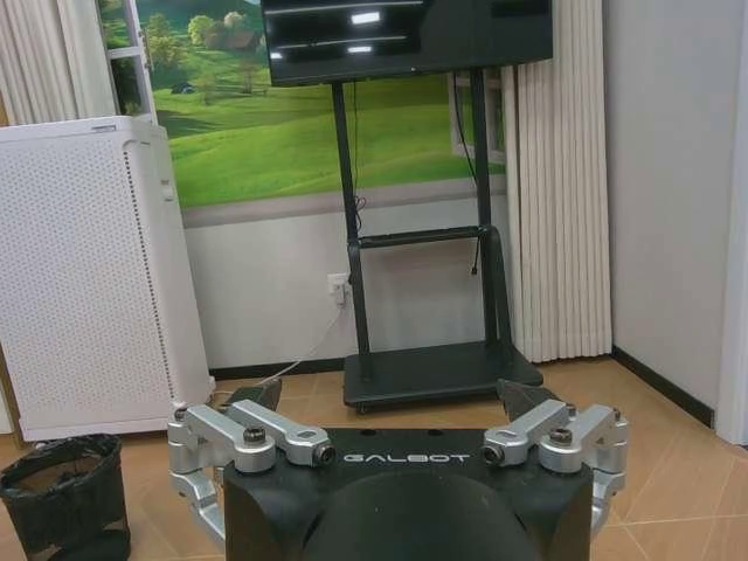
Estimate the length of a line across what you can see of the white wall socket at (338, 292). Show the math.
Actual size: about 13.4 cm
Edges: (338, 274), (338, 305)
Size in pixels = 305 - 274 = 31 px
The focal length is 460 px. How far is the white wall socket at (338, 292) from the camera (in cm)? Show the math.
Distance = focal length * actual size / size in pixels = 460 * 13.4 / 31 = 198.8 cm
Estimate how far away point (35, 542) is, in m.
0.938
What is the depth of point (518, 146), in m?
1.696
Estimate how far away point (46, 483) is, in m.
1.028
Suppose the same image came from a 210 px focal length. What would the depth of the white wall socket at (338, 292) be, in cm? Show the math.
Distance = focal length * actual size / size in pixels = 210 * 13.4 / 31 = 90.8 cm
